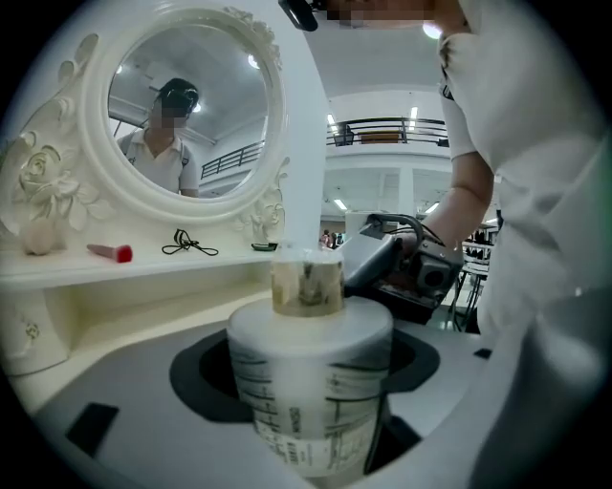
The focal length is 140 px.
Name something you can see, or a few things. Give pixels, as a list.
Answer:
- white labelled container [312, 406]

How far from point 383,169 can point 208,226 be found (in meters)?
3.254

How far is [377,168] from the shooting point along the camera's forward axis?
8.423ft

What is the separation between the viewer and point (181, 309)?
0.565 ft

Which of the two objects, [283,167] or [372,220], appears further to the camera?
[283,167]

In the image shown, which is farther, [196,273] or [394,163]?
[394,163]

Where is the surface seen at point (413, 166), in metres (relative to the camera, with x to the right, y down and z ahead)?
(2.072, -1.521, 2.219)

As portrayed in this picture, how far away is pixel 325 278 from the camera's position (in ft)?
0.252

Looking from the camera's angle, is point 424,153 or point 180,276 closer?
point 180,276

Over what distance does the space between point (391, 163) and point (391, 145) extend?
1.268ft

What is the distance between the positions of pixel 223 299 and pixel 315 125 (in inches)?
40.03

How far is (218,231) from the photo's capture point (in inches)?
11.61

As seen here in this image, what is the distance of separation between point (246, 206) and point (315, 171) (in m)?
0.617

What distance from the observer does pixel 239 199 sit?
1.083 ft

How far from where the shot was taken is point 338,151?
2800 millimetres

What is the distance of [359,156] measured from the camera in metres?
2.663

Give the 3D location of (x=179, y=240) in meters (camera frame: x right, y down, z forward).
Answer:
(-0.220, -0.008, 0.202)

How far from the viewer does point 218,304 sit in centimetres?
22.3
